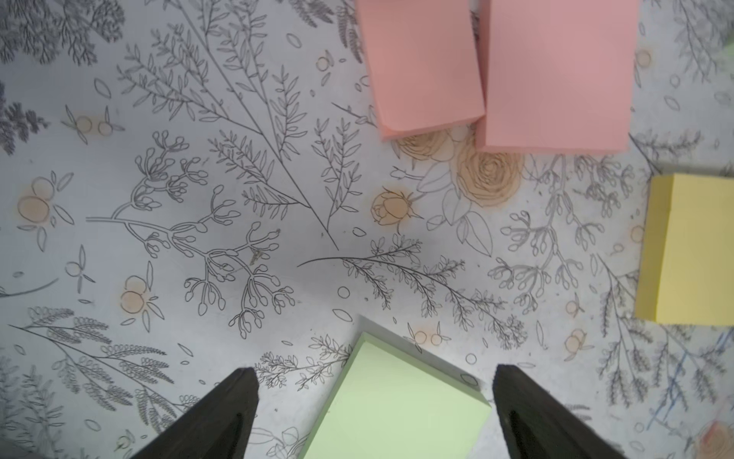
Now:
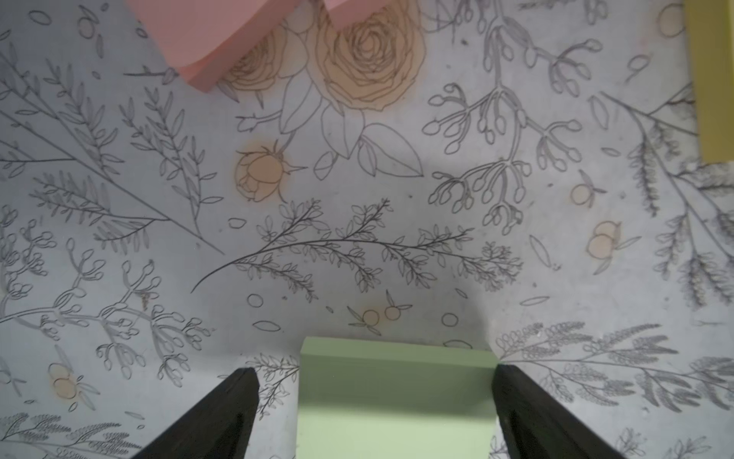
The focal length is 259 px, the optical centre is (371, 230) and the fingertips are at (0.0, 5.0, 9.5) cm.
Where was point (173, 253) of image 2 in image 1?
[300, 232]
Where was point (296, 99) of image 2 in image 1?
[436, 175]
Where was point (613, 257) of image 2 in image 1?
[577, 354]
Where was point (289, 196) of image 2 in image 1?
[403, 231]
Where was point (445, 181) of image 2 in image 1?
[502, 266]
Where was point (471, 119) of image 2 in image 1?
[528, 236]
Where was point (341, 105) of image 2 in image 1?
[461, 192]
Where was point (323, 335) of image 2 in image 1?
[380, 338]
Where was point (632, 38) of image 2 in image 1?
[619, 233]
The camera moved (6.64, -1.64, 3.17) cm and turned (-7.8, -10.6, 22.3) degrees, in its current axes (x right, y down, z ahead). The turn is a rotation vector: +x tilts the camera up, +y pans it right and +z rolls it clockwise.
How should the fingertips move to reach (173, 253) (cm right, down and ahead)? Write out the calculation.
Match in image 1: (300, 232)
Lens distortion: small
With the camera's turn undone = (300, 232) rotated by (7.8, 10.6, -22.3) degrees = (348, 215)
Disparity in x = 348 - 173 = 175 px
Pixels from centre = 348 - 371 = -23 px
Depth = (focal length * move right - pixels from centre * move ahead) / disparity = (259 * 6.64 - (-23) * 3.17) / 175 = (1719.76 - (-72.91)) / 175 = 1792.67 / 175 = 10.2 cm
Right of the camera = (x - centre x) * depth / focal length = (173 - 371) * 10.2 / 259 = -7.8 cm
Down from the camera = (y - centre y) * depth / focal length = (253 - 230) * 10.2 / 259 = 0.9 cm
From the fingertips = (right, down, depth) - fingertips = (-7.8, 0.9, 10.2) - (0.0, 5.0, 9.5) = (-7.8, -4.1, 0.7) cm
Between the fingers? no
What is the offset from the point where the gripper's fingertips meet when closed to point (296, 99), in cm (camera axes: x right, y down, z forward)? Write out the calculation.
Match in image 1: (436, 175)
Lens distortion: small
With the camera's turn undone = (436, 175) rotated by (7.8, 10.6, -22.3) degrees = (457, 100)
Disparity in x = 457 - 296 = 161 px
Pixels from centre = 457 - 371 = 86 px
Depth = (focal length * move right - pixels from centre * move ahead) / disparity = (259 * 6.64 - 86 * 3.17) / 161 = (1719.76 - 272.62) / 161 = 1447.14 / 161 = 9.0 cm
Right of the camera: about -2.6 cm
Down from the camera: about -4.3 cm
From the fingertips = (right, down, depth) - fingertips = (-2.6, -4.3, 9.0) - (0.0, 5.0, 9.5) = (-2.6, -9.3, -0.5) cm
Between the fingers? no
